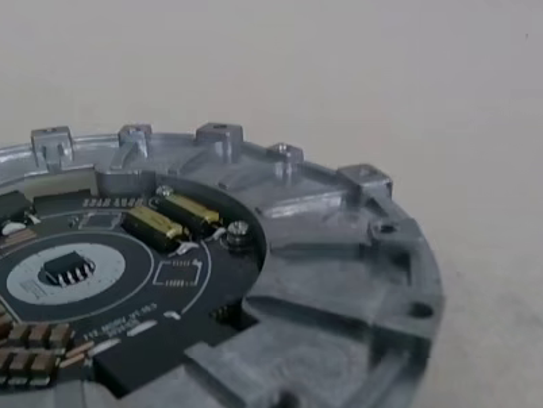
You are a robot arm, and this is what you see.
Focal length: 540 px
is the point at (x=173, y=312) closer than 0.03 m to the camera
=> no
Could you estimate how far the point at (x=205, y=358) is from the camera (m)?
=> Around 0.048 m.
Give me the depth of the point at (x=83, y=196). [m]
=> Roughly 0.105 m from the viewpoint.
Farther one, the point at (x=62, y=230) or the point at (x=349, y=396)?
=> The point at (x=62, y=230), it's more distant.
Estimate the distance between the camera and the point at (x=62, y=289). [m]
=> 0.074 m from the camera.
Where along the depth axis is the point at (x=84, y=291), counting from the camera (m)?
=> Around 0.074 m.
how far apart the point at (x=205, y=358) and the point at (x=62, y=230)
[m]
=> It's about 0.055 m.
